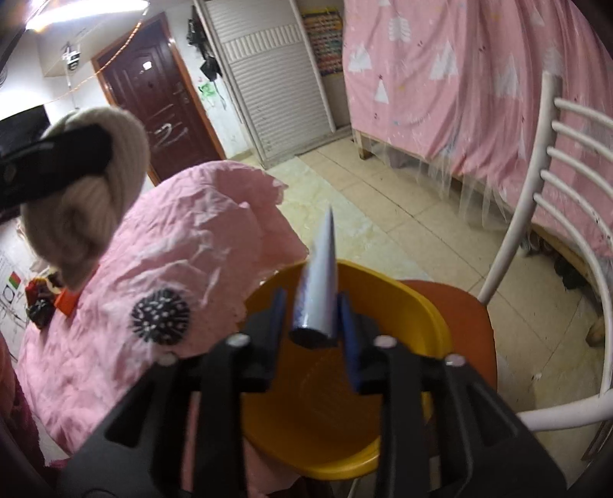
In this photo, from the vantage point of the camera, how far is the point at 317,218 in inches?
53.83

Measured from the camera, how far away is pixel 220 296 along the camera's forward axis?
0.189 metres

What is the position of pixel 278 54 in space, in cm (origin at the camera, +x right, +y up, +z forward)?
(-25.8, 151.6, 146.0)

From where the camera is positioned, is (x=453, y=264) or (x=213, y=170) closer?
(x=213, y=170)

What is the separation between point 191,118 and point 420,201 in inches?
89.88

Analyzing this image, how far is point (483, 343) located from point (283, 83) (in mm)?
2069

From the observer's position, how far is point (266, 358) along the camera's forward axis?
0.236ft

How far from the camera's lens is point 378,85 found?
3.628 feet

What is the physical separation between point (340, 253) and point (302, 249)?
0.685 meters

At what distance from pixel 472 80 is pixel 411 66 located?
359 millimetres

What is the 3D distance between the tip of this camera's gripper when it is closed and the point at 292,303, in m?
0.169

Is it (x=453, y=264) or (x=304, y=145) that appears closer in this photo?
(x=453, y=264)

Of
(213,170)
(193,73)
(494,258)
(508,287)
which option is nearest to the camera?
(213,170)

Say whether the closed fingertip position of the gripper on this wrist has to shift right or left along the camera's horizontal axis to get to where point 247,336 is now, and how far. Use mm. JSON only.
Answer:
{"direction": "left", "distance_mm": 24}

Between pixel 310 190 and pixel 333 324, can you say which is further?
pixel 310 190

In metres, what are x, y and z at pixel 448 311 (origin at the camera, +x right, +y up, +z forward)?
(0.261, -0.133, 0.377)

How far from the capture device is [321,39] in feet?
4.943

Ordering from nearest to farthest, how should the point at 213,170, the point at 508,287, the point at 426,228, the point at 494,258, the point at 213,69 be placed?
the point at 213,170 → the point at 508,287 → the point at 494,258 → the point at 426,228 → the point at 213,69

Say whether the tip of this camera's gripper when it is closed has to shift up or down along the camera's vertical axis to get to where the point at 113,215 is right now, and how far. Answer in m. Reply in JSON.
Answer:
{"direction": "up", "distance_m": 0.045}

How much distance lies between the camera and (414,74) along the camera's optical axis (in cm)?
87.5

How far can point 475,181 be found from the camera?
816 mm

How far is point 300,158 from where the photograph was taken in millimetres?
2012

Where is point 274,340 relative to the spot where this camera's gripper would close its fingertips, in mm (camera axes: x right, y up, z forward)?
(-14, 0, -49)

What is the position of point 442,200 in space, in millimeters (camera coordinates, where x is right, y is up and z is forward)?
(748, 230, 1179)

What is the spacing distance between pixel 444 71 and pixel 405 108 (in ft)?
1.088

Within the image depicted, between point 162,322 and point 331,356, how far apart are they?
0.289 m

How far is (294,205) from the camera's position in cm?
152.0
